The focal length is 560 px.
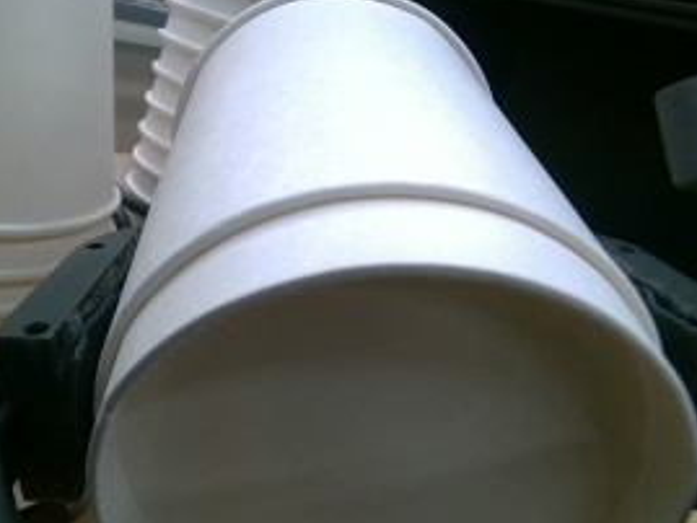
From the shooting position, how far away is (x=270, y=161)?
0.068m

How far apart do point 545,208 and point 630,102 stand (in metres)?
1.060

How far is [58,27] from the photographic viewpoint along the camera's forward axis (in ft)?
0.513

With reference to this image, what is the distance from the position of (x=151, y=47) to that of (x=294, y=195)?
1.865 meters

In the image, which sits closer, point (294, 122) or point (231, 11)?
point (294, 122)

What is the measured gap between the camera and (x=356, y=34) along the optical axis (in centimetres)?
9.6

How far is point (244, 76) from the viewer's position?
3.69 inches

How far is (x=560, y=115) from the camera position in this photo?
1.068 meters

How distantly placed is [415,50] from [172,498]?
3.22 inches

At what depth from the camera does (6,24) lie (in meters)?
0.145

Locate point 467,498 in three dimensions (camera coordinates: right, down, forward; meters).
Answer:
(0.017, 0.034, 0.083)

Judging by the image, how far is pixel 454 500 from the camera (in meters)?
0.083

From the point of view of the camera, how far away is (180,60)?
22.6 cm

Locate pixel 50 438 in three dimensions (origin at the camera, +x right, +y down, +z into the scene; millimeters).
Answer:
(-39, 23, 70)

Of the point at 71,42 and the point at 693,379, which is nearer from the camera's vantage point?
the point at 693,379

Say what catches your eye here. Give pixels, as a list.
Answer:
- cup (392, 335)

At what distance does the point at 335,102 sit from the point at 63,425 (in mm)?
56

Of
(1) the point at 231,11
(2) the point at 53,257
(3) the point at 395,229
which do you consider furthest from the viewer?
(1) the point at 231,11
